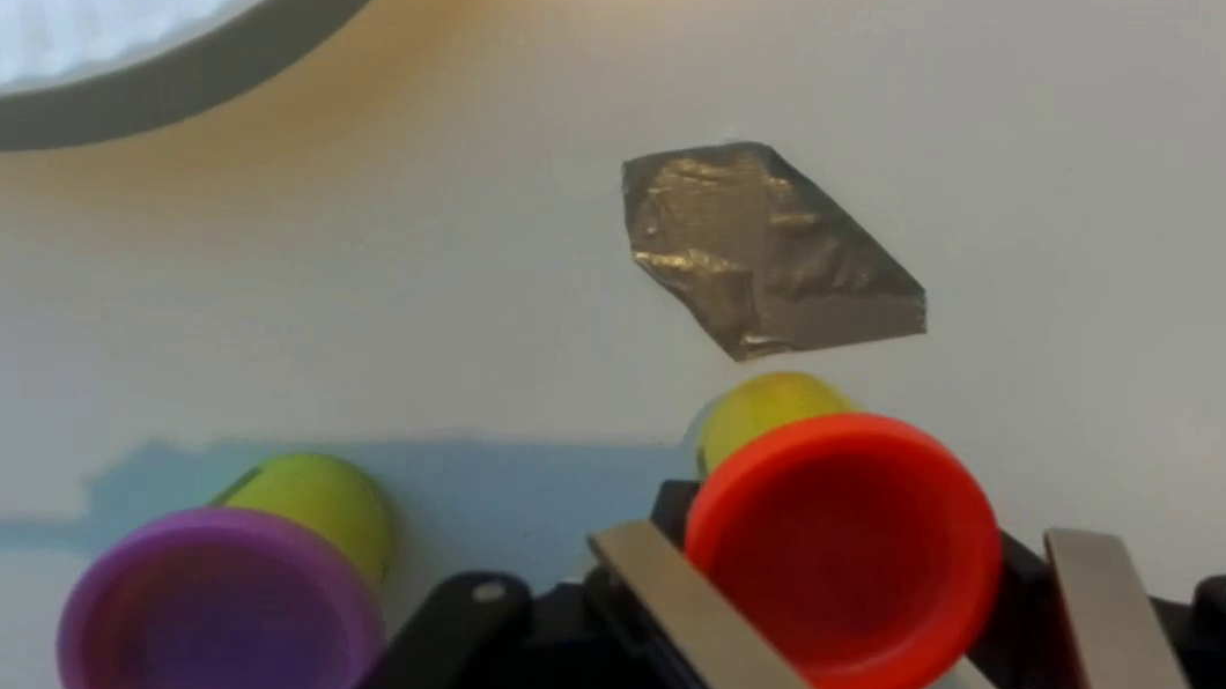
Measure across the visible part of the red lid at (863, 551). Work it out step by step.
Physical span: about 4.6 cm
Opposite edges: (756, 441), (963, 654)
Span in the image = sqrt((963 - 756)^2 + (654 - 441)^2) = 297 px
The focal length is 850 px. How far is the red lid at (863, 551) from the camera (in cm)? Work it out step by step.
Depth = focal length * physical span / span in the image = 850 * 4.6 / 297 = 13.2 cm
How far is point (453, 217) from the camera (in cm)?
17.5
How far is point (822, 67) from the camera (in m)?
0.174
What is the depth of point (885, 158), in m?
0.180
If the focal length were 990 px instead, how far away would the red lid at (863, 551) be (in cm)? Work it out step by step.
Depth = focal length * physical span / span in the image = 990 * 4.6 / 297 = 15.3 cm
